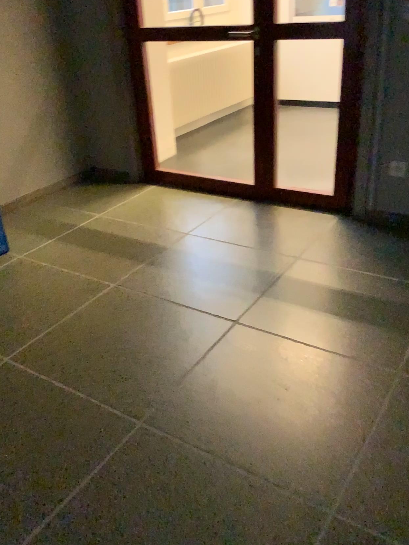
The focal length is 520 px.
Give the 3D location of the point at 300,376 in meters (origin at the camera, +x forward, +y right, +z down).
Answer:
(2.00, 0.36, 0.39)

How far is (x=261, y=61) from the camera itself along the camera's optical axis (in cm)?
315

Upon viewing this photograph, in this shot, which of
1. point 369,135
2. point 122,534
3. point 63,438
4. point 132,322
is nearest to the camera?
point 122,534

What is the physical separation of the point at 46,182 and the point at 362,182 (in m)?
2.30

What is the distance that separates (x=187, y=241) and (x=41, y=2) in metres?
2.02

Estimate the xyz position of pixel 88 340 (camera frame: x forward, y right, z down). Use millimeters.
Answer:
(2286, -506, 294)

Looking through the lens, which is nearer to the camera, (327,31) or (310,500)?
(310,500)

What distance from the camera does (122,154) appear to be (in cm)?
407

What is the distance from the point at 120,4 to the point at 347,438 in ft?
10.2

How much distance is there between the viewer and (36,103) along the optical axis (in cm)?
370

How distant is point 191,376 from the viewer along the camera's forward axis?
2040 mm

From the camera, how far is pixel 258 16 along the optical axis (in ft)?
10.2

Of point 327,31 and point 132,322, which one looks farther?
point 327,31

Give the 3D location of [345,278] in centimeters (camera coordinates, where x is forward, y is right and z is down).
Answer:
(260, 69, 3)

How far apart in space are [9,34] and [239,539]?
10.8 feet

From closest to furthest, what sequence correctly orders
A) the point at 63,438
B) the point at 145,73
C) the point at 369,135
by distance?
the point at 63,438 → the point at 369,135 → the point at 145,73

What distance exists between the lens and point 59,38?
3739mm

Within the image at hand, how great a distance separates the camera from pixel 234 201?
11.9ft

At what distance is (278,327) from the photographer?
7.48ft

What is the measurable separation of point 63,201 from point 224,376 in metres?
2.31

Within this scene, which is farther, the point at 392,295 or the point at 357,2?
the point at 357,2

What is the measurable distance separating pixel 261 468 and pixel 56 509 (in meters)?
0.62

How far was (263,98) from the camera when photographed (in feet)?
10.7
